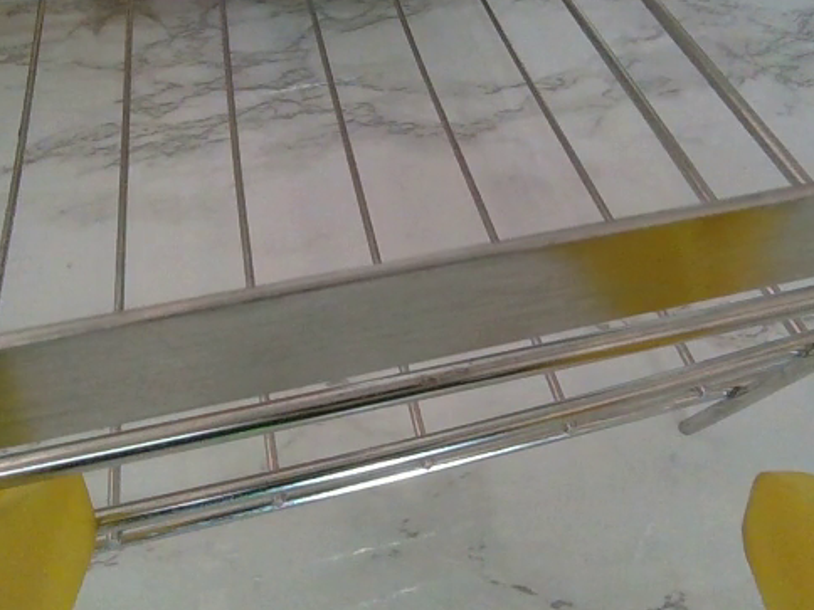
L/R of the dish rack located at (108, 390) w.r.t. gripper = left
hand-cam up/down offset from the gripper's centerline to the dish rack located at (108, 390) (centimetres; use signs: + is up) = 3.1
